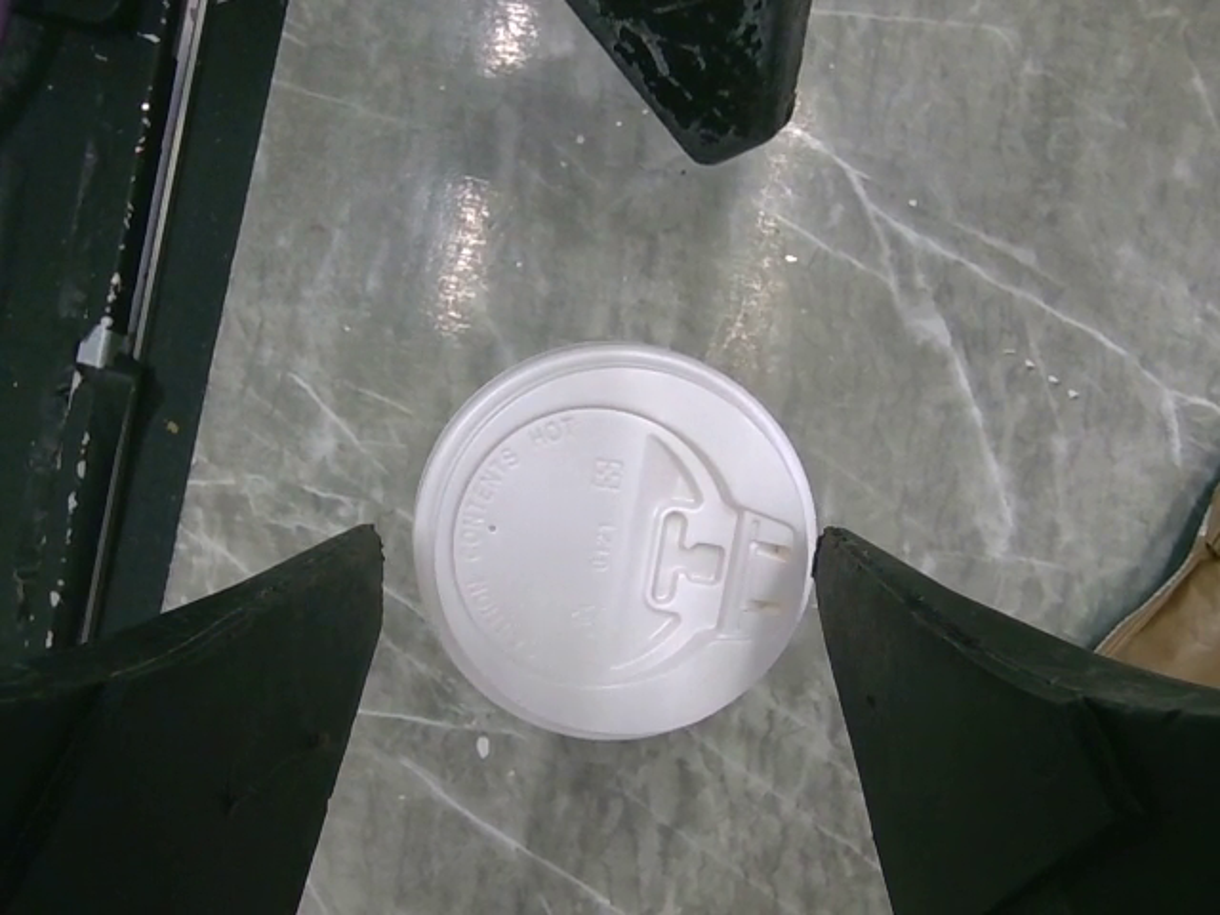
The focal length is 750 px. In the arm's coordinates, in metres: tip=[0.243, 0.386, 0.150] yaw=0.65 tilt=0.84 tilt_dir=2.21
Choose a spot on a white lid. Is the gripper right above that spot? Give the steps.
White lid: pixel (616, 525)
Spot straight below the gripper: (598, 539)
Offset right in the image ≈ 0.004 m
Offset up in the image ≈ 0.003 m
Image right, in the arm's axes = (cos(yaw), sin(yaw)) = (cos(0.65), sin(0.65)) = (0.796, 0.605)
Image up, in the arm's axes = (-sin(yaw), cos(yaw)) = (-0.605, 0.796)
Move = offset right × image right + offset up × image up = 0.004 × (0.796, 0.605) + 0.003 × (-0.605, 0.796) = (0.001, 0.005) m
Target = tip + move = (0.243, 0.386) + (0.001, 0.005) = (0.244, 0.391) m
Distance to move = √(0.001² + 0.005²) = 0.005 m
Lined up (within 0.02 m)? 0.005 < 0.02, so yes
